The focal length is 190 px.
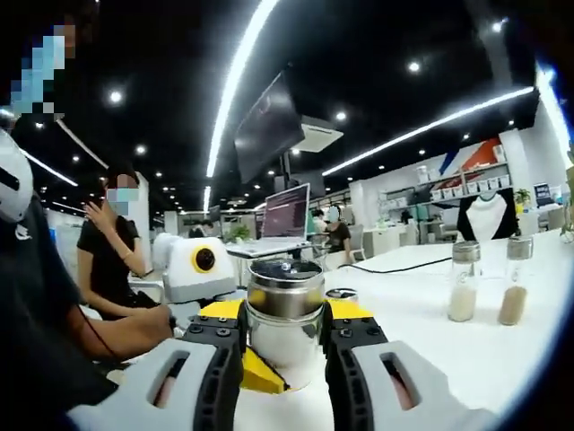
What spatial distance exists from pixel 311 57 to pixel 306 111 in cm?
123.0

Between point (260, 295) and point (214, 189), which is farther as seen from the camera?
point (214, 189)

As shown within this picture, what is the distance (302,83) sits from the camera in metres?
2.263

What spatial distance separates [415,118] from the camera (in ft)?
8.282

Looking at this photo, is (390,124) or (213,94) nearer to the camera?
(213,94)

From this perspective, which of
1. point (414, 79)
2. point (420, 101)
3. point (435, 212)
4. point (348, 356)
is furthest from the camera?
point (435, 212)

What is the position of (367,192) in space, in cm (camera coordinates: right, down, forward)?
(239.9, -67.5, 515.4)

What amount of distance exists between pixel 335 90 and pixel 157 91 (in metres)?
2.682

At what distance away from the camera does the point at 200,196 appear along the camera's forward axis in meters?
5.132

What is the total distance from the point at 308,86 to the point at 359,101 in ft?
2.887

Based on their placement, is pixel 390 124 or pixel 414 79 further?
pixel 390 124

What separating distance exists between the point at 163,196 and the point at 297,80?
5036 mm

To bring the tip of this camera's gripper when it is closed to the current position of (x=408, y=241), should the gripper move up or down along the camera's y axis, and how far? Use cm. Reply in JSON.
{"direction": "down", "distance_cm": 51.7}

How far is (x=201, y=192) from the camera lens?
5124mm

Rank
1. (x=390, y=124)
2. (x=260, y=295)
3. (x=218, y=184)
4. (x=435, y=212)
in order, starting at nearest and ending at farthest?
(x=260, y=295)
(x=390, y=124)
(x=435, y=212)
(x=218, y=184)

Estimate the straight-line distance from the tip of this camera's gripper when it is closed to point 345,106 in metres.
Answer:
3.323

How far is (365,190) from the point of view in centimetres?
520.1

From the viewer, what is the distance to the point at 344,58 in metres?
1.675

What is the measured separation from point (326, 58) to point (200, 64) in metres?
1.571

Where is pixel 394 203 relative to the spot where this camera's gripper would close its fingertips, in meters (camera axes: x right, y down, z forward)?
(2.818, -0.375, 4.212)

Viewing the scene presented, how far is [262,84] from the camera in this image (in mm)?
2238

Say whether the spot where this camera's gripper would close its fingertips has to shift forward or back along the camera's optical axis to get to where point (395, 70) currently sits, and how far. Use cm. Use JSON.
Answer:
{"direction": "forward", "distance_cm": 151.5}

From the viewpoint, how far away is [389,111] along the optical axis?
2.568 meters

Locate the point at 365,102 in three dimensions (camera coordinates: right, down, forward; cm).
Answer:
(130.7, -183.7, 248.8)

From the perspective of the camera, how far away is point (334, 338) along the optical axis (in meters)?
0.065

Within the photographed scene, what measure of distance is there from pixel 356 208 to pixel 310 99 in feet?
11.116

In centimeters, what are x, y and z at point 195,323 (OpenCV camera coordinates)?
(-4.1, 4.9, 6.9)
